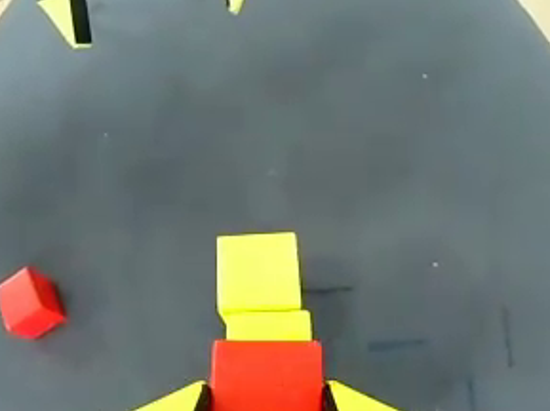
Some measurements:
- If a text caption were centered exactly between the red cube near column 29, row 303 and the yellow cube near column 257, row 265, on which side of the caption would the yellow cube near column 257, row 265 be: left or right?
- right
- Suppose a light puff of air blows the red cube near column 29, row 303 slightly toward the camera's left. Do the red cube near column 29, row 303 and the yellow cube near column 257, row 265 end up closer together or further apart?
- further apart
